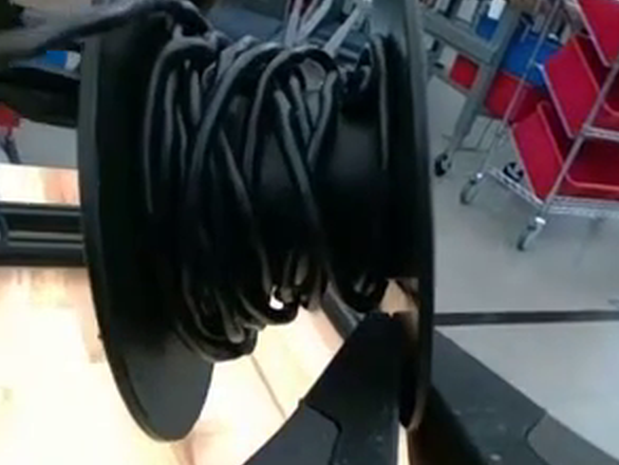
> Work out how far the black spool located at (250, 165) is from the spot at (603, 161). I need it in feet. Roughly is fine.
11
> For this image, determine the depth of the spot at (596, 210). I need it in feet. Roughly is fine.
10
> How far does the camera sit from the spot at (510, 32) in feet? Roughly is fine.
11
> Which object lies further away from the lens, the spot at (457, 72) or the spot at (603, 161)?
spot at (457, 72)
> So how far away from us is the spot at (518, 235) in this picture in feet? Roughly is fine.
10
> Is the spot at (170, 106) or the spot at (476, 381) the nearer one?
spot at (476, 381)
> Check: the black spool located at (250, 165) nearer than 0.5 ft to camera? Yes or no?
yes
